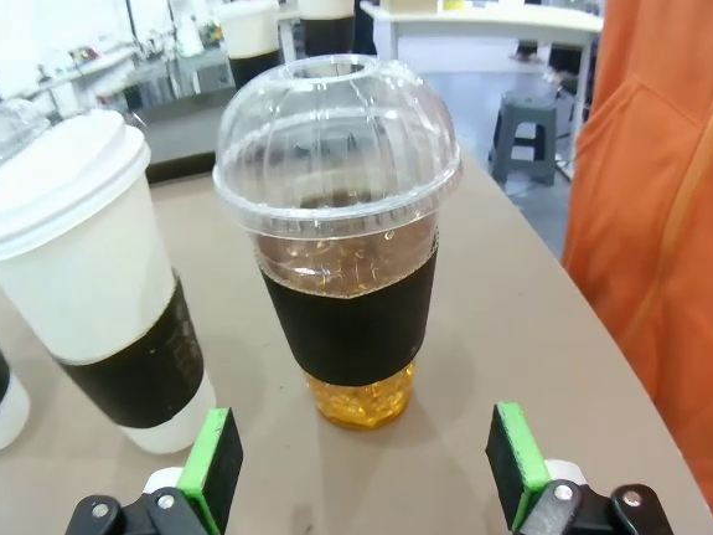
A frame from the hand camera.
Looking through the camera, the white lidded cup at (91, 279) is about 5.7 in away.
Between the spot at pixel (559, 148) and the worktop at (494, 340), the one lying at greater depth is the spot at pixel (559, 148).
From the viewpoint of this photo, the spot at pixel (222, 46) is 77.6 in away.
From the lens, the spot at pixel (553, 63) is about 145.2 in away.
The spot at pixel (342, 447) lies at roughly 8.8 in from the camera.
